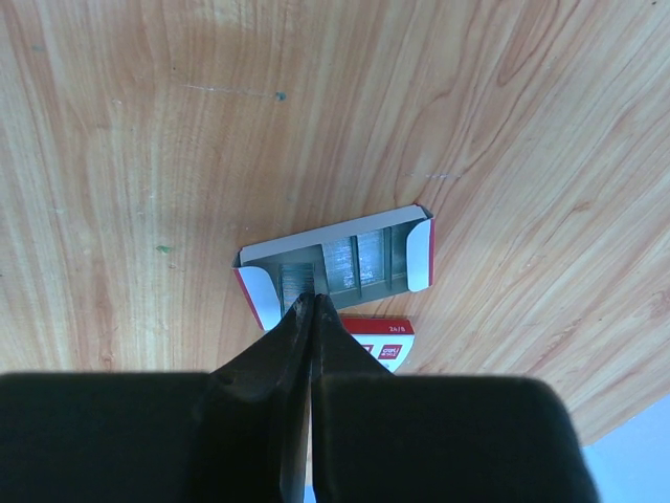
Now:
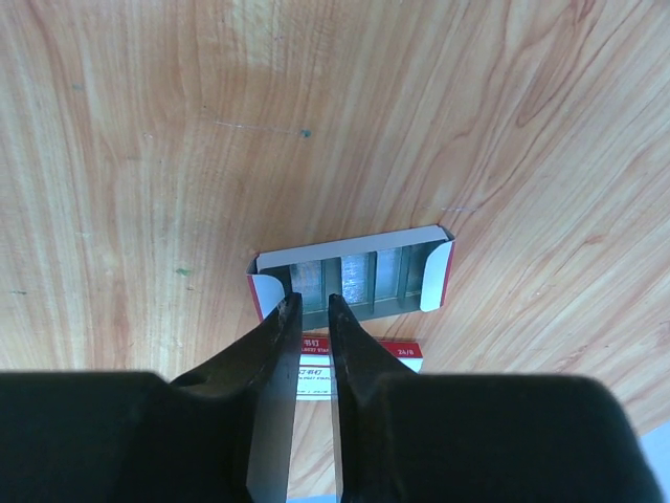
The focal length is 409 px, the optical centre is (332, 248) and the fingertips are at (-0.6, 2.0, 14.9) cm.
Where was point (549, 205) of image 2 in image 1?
[535, 170]
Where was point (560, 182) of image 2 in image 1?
[545, 145]
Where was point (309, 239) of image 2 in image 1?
[291, 211]
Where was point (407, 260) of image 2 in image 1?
[389, 242]
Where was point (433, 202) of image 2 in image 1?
[417, 169]
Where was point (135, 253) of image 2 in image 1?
[112, 229]
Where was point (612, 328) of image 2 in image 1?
[606, 300]
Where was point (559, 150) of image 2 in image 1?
[543, 110]
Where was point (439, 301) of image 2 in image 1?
[427, 280]
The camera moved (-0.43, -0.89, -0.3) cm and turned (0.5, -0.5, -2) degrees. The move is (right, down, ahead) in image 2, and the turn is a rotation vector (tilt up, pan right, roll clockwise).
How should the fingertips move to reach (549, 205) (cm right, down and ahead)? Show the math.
In image 1: (535, 170)
Lens distortion: small
With the camera's turn undone = (535, 170) rotated by (-0.5, 0.5, 2) degrees = (542, 181)
Disparity in y = 181 - 205 = -24 px
Pixels from centre = 181 - 248 = -67 px
Depth = (focal length * move down - pixels from centre * move ahead) / disparity = (409 * (-0.89) - (-67) * (-0.3)) / (-24) = (-364.01 - 20.1) / (-24) = -384.11 / (-24) = 16.0 cm
Right of the camera = (x - centre x) * depth / focal length = (549 - 332) * 16.0 / 409 = 8.5 cm
Down from the camera = (y - centre y) * depth / focal length = (205 - 248) * 16.0 / 409 = -1.7 cm
From the fingertips = (right, down, depth) - fingertips = (8.5, -1.7, 16.0) - (-0.6, 2.0, 14.9) = (9.1, -3.7, 1.1) cm
Is that point where the fingertips would close? no
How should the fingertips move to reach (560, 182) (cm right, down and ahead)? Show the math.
In image 1: (545, 145)
Lens distortion: small
With the camera's turn undone = (545, 145) rotated by (-0.5, 0.5, 2) degrees = (553, 156)
Disparity in y = 156 - 182 = -26 px
Pixels from centre = 156 - 248 = -92 px
Depth = (focal length * move down - pixels from centre * move ahead) / disparity = (409 * (-0.89) - (-92) * (-0.3)) / (-26) = (-364.01 - 27.6) / (-26) = -391.61 / (-26) = 15.1 cm
Right of the camera = (x - centre x) * depth / focal length = (560 - 332) * 15.1 / 409 = 8.4 cm
Down from the camera = (y - centre y) * depth / focal length = (182 - 248) * 15.1 / 409 = -2.4 cm
From the fingertips = (right, down, depth) - fingertips = (8.4, -2.4, 15.1) - (-0.6, 2.0, 14.9) = (9.0, -4.4, 0.2) cm
Is that point where the fingertips would close? no
